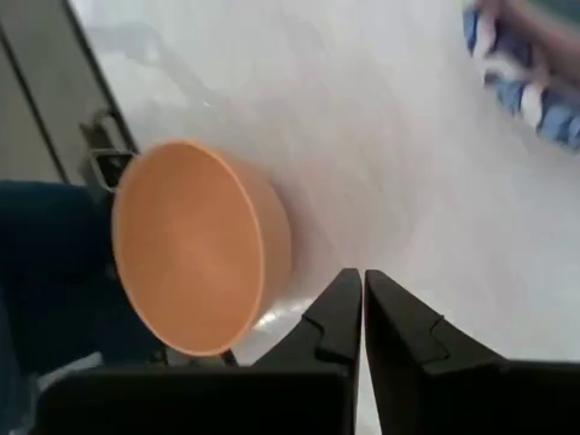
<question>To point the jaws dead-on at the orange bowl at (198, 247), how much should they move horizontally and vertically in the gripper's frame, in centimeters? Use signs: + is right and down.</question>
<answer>[-11.8, 8.4]</answer>
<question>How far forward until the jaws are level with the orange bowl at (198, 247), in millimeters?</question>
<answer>213</answer>
